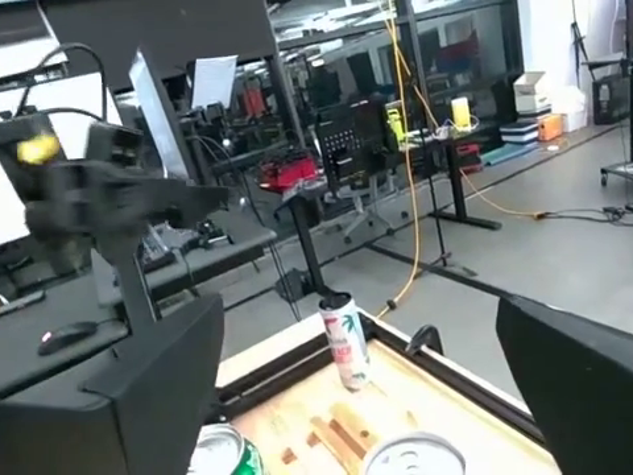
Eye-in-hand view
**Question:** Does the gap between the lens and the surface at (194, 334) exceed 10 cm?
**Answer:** Nope

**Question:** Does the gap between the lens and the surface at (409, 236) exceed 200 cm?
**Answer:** Yep

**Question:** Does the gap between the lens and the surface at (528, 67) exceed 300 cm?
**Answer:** Yep

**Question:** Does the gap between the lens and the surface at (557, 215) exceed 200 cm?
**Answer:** Yep

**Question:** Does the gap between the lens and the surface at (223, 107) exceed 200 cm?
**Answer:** Yep

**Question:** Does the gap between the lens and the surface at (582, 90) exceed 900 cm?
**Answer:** Nope

